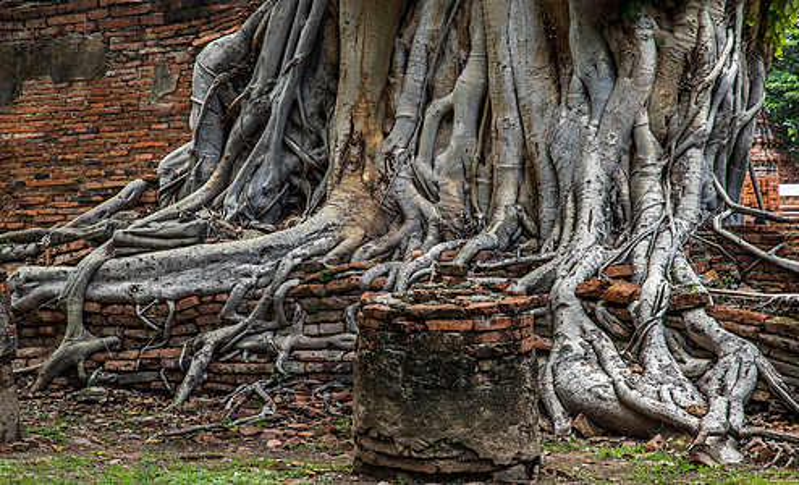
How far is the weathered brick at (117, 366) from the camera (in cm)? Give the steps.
Edges: (103, 365), (136, 365)
Actual size ≈ 24.1 cm
Size in the image = 136 - 103 = 33 px
Focal length ≈ 780 px
Distance = focal length × actual size / size in the image = 780 × 24.1 / 33 = 569.6 cm
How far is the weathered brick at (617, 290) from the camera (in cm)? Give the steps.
Edges: (603, 291), (638, 297)
Actual size ≈ 22.3 cm
Size in the image = √((638 - 603)² + (297 - 291)²) = 36 px
Distance = focal length × actual size / size in the image = 780 × 22.3 / 36 = 483.2 cm
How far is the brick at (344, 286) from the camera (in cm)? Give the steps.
Edges: (325, 289), (359, 282)
Actual size ≈ 25.0 cm
Size in the image = √((359 - 325)² + (289 - 282)²) = 35 px
Distance = focal length × actual size / size in the image = 780 × 25.0 / 35 = 557.1 cm
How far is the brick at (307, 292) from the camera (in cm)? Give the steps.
Edges: (287, 294), (326, 290)
Actual size ≈ 28.7 cm
Size in the image = √((326 - 287)² + (294 - 290)²) = 39 px
Distance = focal length × actual size / size in the image = 780 × 28.7 / 39 = 574.0 cm
